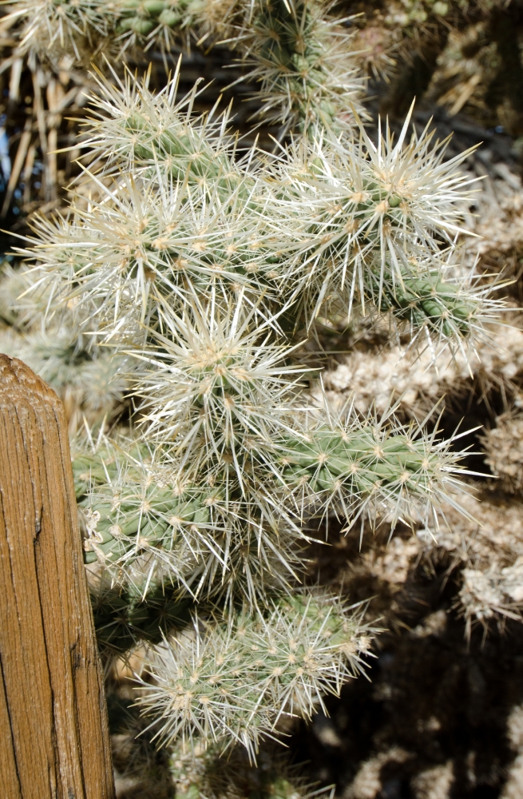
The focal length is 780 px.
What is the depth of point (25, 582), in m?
0.35
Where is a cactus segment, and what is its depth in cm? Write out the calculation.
Pixel: (254, 670)
Opposite edges: (144, 712), (370, 630)
Size in the image = √((370 − 144)² + (712 − 630)²) = 240 px
Real size ≈ 13.8 cm
Depth = focal length × real size ÷ size in the image = 780 × 13.8 ÷ 240 = 44.9 cm
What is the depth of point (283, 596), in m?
0.49
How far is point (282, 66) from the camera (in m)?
0.50
